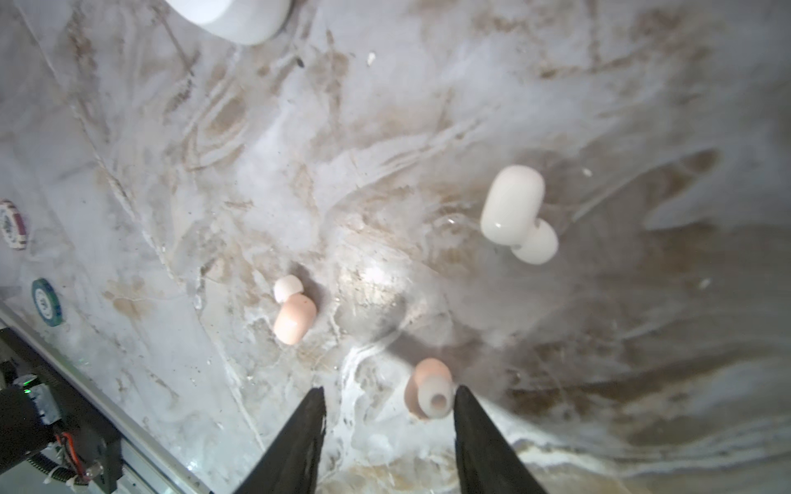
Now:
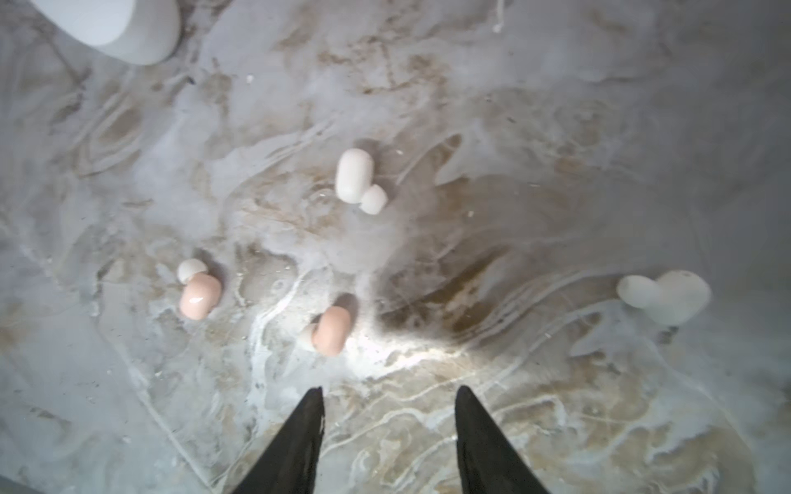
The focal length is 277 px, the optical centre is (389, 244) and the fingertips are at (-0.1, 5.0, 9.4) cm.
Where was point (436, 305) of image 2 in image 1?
[605, 400]
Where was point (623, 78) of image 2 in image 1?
out of view
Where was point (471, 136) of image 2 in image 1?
[740, 154]
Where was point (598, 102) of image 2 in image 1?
out of view
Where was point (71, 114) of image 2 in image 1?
[181, 103]
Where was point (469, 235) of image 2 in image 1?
[693, 315]
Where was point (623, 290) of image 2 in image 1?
out of view
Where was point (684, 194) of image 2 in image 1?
out of view
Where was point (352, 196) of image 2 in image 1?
[505, 234]
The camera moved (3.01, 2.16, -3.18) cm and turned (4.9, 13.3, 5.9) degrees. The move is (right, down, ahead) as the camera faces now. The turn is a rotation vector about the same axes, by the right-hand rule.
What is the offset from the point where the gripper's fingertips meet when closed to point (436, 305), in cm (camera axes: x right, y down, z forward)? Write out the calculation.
In image 1: (605, 400)
Lens distortion: small
Without the rotation = (605, 400) rotated by (-4.9, -13.3, -5.9) degrees = (537, 389)
Parallax in x = 537 - 436 = 101 px
Pixels from centre = 537 - 389 = 148 px
Depth = (focal length * move right - pixels from centre * move ahead) / parallax = (277 * 3.01 - 148 * (-3.18)) / 101 = (833.77 - (-470.64)) / 101 = 1304.41 / 101 = 12.9 cm
Right of the camera = (x - centre x) * depth / focal length = (436 - 389) * 12.9 / 277 = 2.2 cm
Down from the camera = (y - centre y) * depth / focal length = (305 - 244) * 12.9 / 277 = 2.8 cm
From the fingertips = (right, down, depth) - fingertips = (2.2, 2.8, 12.9) - (-0.1, 5.0, 9.4) = (2.3, -2.2, 3.5) cm
Between the fingers? no
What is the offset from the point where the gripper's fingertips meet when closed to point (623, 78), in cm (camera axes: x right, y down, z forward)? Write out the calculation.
In image 1: out of view, so can't triangulate
Depth by eye ≈ 10.7 cm
Right of the camera ≈ 9.1 cm
Down from the camera ≈ -6.1 cm
From the fingertips = (right, down, depth) - fingertips = (9.1, -6.1, 10.7) - (-0.1, 5.0, 9.4) = (9.2, -11.1, 1.3) cm
Between the fingers? no
